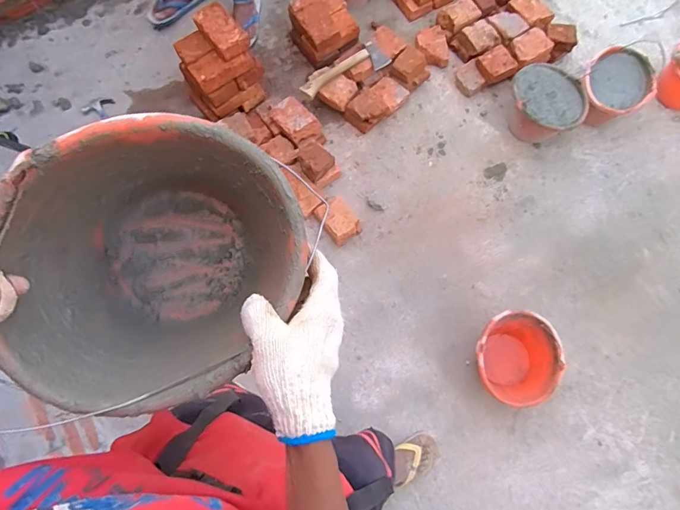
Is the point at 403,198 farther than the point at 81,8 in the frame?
No

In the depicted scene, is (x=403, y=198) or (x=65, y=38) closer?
(x=403, y=198)

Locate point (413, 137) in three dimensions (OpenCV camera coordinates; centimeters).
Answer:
(25.5, -40.8, 145.6)

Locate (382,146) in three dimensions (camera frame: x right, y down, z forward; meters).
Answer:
(0.147, -0.376, 1.455)

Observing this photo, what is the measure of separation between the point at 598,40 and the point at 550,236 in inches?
29.40

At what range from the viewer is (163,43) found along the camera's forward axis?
5.308ft

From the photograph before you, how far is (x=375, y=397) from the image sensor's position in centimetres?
126.0

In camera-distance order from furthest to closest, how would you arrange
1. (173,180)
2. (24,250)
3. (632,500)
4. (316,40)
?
(316,40) → (632,500) → (173,180) → (24,250)

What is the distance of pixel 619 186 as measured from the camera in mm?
1363

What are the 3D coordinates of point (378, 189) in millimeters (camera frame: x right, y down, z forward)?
(132, -222, 1420)

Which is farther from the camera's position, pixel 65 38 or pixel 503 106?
pixel 65 38

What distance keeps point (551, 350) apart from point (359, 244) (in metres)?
0.632

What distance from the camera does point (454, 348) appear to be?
1.282 metres

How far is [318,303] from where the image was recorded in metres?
0.353

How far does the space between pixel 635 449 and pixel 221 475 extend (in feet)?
4.068

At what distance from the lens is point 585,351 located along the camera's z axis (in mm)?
1264

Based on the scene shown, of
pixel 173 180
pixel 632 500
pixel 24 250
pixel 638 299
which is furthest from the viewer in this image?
pixel 638 299

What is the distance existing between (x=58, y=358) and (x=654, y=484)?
145.1 cm

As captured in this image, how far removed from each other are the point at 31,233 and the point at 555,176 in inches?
56.55

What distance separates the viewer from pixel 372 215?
4.589 feet

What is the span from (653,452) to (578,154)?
91.4 cm

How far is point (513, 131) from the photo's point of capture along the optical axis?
1418 mm

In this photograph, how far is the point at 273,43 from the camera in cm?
158.2
